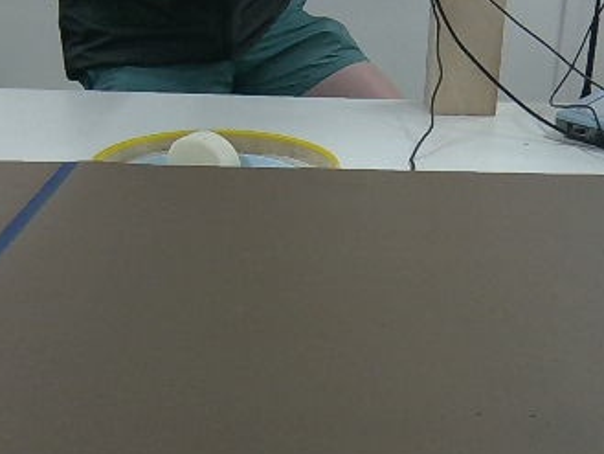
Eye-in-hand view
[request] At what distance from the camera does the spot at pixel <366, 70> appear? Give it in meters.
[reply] 1.497 m
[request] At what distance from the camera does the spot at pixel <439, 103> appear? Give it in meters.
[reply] 1.205 m
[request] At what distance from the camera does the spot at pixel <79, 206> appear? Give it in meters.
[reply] 0.548 m
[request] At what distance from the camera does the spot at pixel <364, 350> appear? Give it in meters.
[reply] 0.381 m
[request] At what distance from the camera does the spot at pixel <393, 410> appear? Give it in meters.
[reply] 0.336 m
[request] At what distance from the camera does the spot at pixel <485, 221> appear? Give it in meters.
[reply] 0.531 m
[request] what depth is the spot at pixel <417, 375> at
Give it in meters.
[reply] 0.361 m
